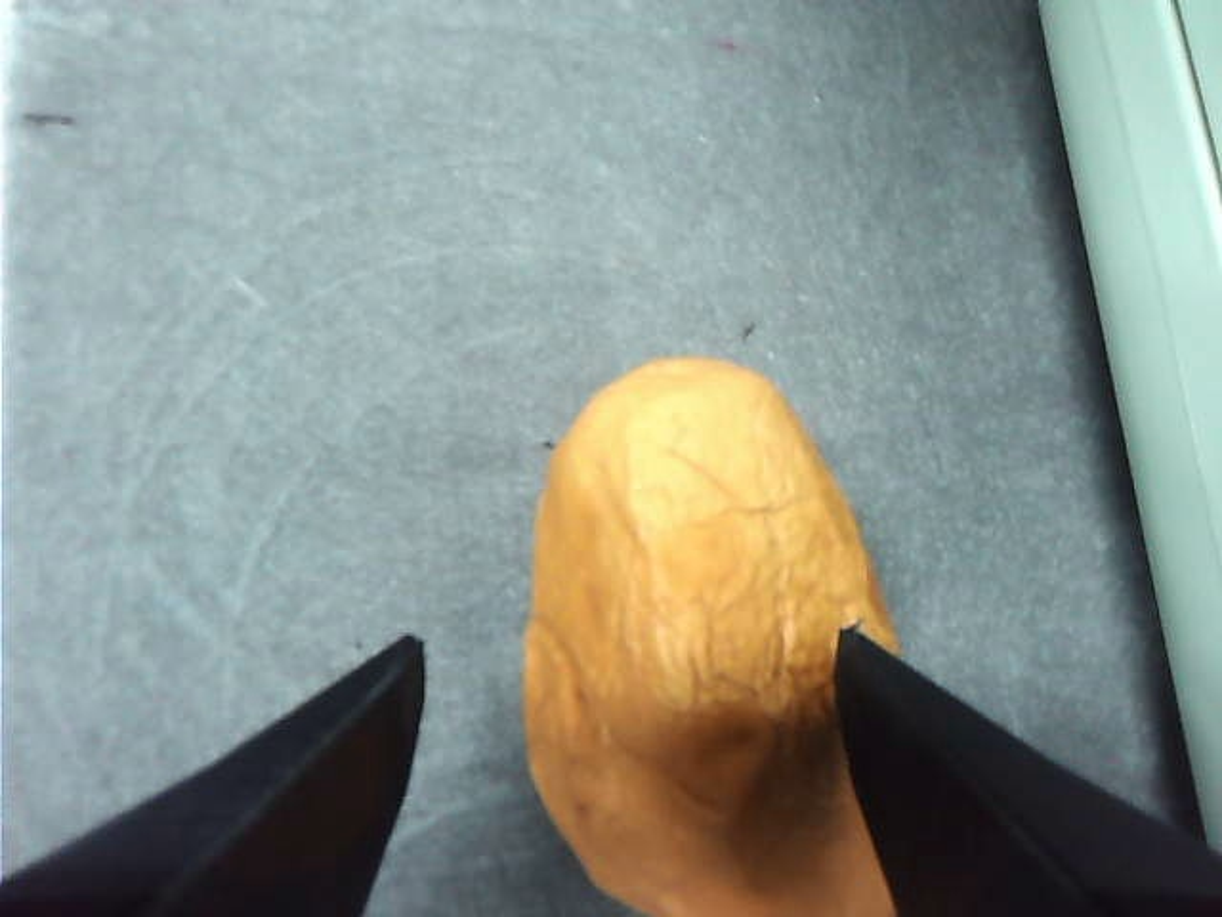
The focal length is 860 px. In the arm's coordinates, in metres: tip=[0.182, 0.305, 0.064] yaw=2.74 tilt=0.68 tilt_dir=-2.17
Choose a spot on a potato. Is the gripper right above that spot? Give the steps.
Potato: at (688, 575)
Spot straight below the gripper: (633, 662)
Gap right in the image ≈ 0.005 m
Gap up in the image ≈ 0.011 m
Image right, in the arm's axes = (cos(yaw), sin(yaw)) = (cos(2.74), sin(2.74)) = (-0.920, 0.391)
Image up, in the arm's axes = (-sin(yaw), cos(yaw)) = (-0.391, -0.920)
Move = gap right * image right + gap up * image up = 0.005 * (-0.920, 0.391) + 0.011 * (-0.391, -0.920) = (-0.009, -0.008) m
Target = tip + move = (0.182, 0.305) + (-0.009, -0.008) = (0.173, 0.297) m
Length of the move = sqrt((-0.009)^2 + (-0.008)^2) = 0.012 m
Lined up (within 0.02 m)? 0.012 < 0.02, so yes
